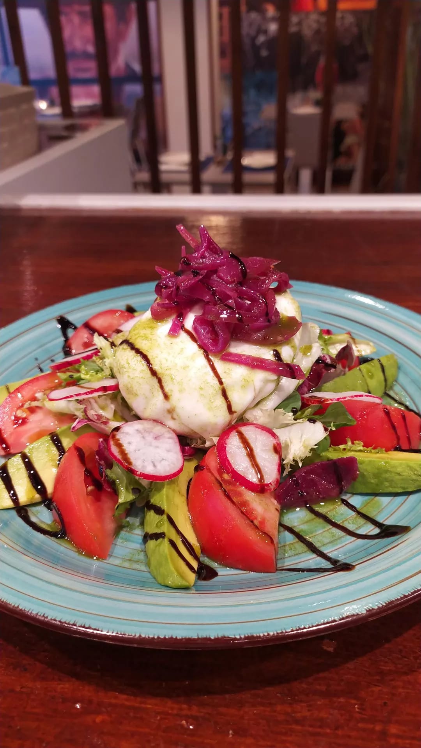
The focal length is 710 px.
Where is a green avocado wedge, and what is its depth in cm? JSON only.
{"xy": [171, 532], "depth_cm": 31.9}
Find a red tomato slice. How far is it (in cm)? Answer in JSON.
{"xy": [85, 499], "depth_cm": 33.3}
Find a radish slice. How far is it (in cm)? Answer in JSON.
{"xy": [338, 397], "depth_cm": 38.6}
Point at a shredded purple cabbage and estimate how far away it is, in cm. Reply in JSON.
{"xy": [224, 295], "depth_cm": 36.5}
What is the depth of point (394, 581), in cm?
27.4
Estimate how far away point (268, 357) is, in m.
0.37
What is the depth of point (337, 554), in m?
0.32
